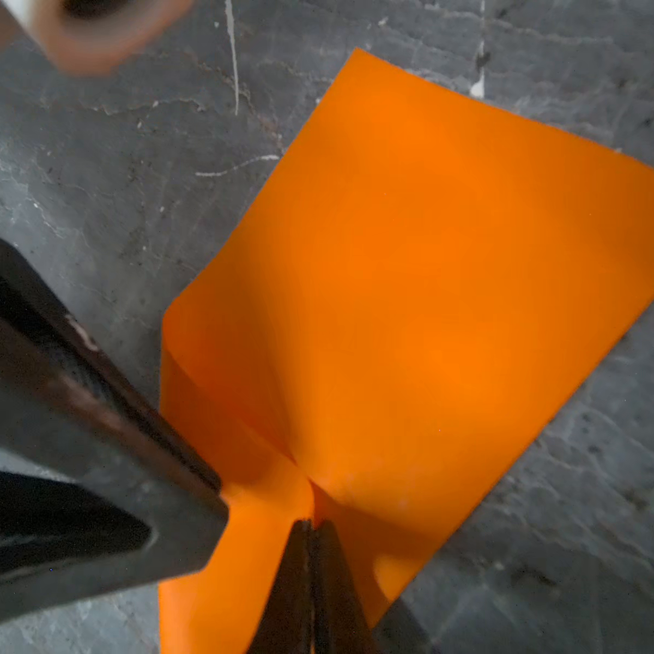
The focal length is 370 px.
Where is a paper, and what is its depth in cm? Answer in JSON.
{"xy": [436, 271], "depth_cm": 9.4}
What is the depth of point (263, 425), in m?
0.107
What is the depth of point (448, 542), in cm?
8.7
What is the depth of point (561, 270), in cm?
8.4
